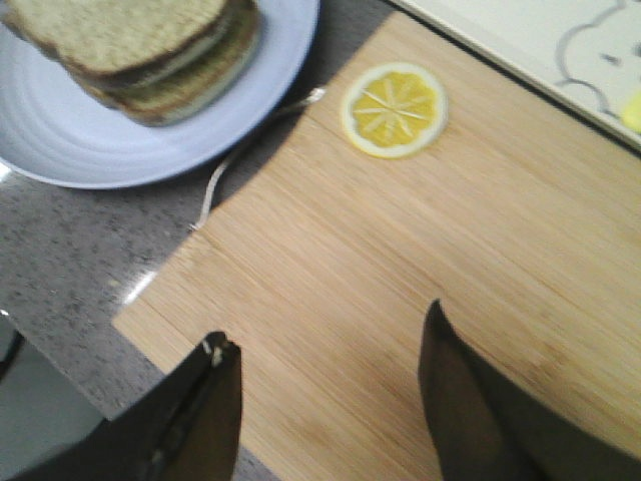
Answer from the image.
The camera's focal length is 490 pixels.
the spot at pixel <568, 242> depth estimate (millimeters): 255
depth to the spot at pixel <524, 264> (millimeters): 253
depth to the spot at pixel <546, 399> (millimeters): 236
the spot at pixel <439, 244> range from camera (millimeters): 259
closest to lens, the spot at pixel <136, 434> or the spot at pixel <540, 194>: spot at pixel <136, 434>
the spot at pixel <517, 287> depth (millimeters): 251
